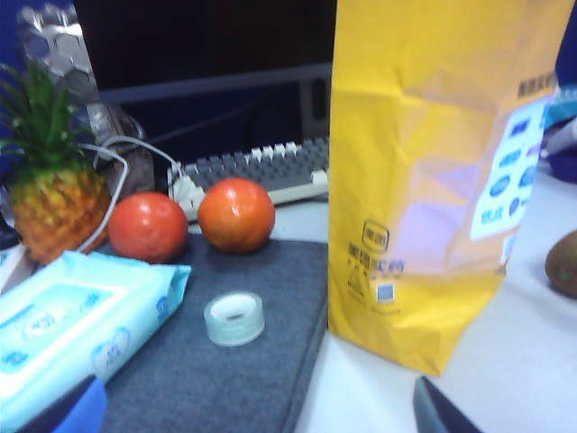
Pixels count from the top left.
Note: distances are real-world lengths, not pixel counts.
* **spatial distance the spot at (521, 143) to the spot at (234, 207):** 253 mm
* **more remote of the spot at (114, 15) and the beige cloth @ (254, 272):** not in view
* **the bag @ (433, 171) camera distance:** 229 mm
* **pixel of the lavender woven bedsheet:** not visible
